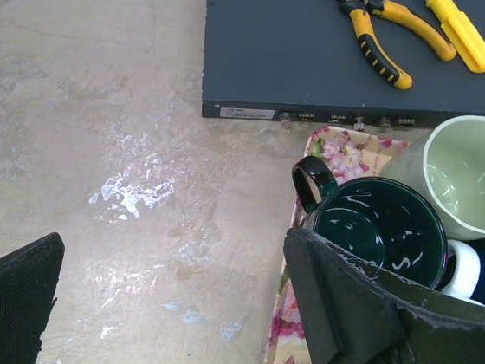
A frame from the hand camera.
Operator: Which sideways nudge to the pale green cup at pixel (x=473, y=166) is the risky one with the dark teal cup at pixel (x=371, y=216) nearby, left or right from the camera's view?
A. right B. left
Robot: B.
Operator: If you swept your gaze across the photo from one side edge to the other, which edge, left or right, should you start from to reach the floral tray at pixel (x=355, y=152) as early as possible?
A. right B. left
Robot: A.
